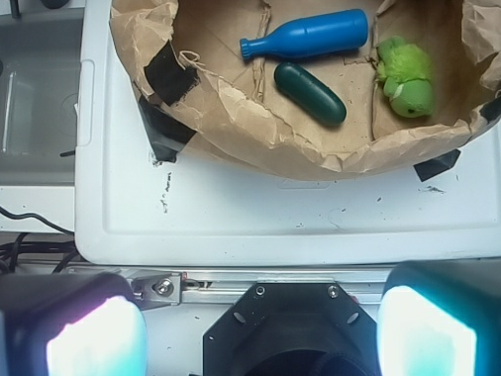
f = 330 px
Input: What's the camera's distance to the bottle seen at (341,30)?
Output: 271 millimeters
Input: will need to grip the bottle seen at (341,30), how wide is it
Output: 31 millimeters
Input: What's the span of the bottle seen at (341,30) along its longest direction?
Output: 109 millimeters
